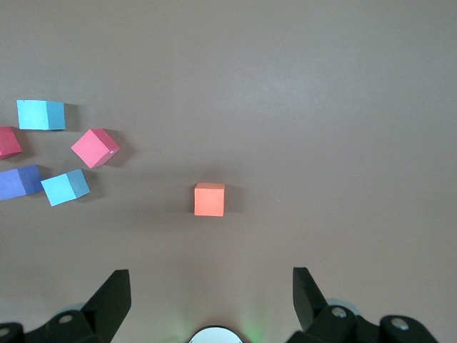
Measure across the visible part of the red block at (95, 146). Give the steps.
Real span ~ 7.5 cm
Edge pixels: (82, 159), (108, 135)
Span in the image = sqrt((108 - 82)**2 + (159 - 135)**2) = 35 px
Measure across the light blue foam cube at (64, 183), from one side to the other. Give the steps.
Real span ~ 5.8 cm
Edge pixels: (61, 174), (70, 200)
Span in the image = sqrt((70 - 61)**2 + (200 - 174)**2) = 28 px
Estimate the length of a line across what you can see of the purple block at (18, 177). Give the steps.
Real span ~ 5.9 cm
Edge pixels: (16, 168), (22, 195)
Span in the image = sqrt((22 - 16)**2 + (195 - 168)**2) = 28 px
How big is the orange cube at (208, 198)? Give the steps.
Real span ~ 7.1 cm
Edge pixels: (208, 215), (209, 183)
Span in the image = sqrt((209 - 208)**2 + (215 - 183)**2) = 32 px
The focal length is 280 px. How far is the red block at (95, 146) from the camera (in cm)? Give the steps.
Distance from the camera = focal length * real span / span in the image = 280 * 7.5 / 35 = 60.0 cm
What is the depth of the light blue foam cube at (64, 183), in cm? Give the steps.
Distance from the camera = focal length * real span / span in the image = 280 * 5.8 / 28 = 58.0 cm
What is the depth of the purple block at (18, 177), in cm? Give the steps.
Distance from the camera = focal length * real span / span in the image = 280 * 5.9 / 28 = 59.0 cm
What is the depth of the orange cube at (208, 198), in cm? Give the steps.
Distance from the camera = focal length * real span / span in the image = 280 * 7.1 / 32 = 62.1 cm
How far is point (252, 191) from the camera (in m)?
0.645
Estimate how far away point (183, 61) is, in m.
0.596
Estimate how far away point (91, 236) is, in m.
0.669
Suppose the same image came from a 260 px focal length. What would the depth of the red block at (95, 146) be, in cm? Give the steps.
Distance from the camera = focal length * real span / span in the image = 260 * 7.5 / 35 = 55.7 cm
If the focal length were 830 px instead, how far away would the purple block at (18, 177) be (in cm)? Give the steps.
Distance from the camera = focal length * real span / span in the image = 830 * 5.9 / 28 = 174.9 cm
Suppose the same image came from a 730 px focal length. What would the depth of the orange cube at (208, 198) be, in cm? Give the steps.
Distance from the camera = focal length * real span / span in the image = 730 * 7.1 / 32 = 162.0 cm
